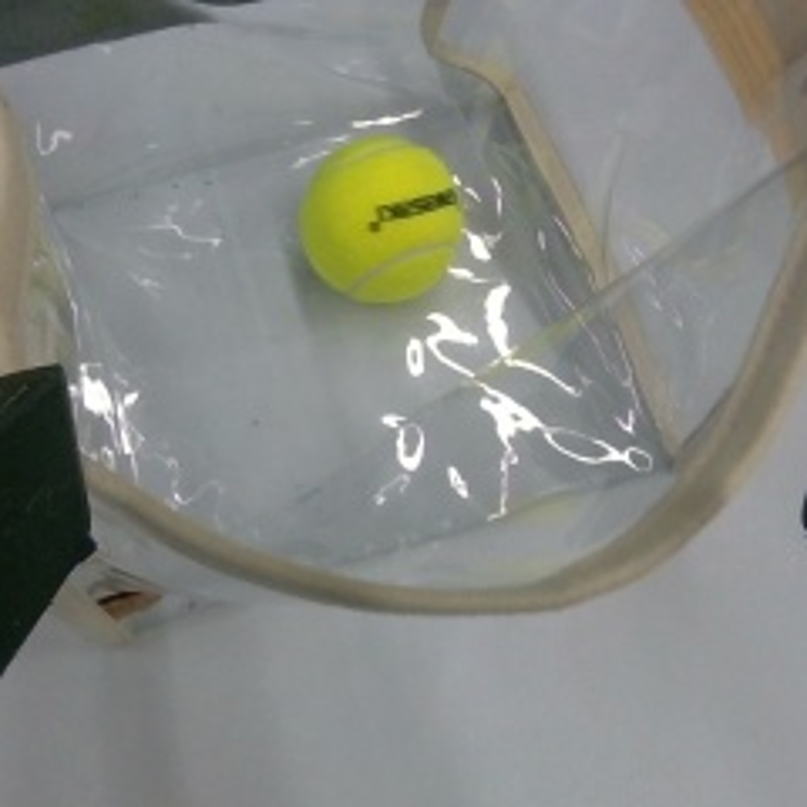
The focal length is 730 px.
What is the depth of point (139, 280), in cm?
33.1
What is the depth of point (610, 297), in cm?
32.6
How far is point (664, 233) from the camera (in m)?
0.335
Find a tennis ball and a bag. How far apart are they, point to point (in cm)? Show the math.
Tennis ball: pixel (381, 213), depth ≈ 28.4 cm
Bag: pixel (455, 452), depth ≈ 30.9 cm
Offset across the image ≈ 9.9 cm
Depth offset = 30.9 - 28.4 = 2.5 cm
Total distance = √(offset across the image² + depth offset²) = √(9.9² + 2.5²) = 10.2 cm
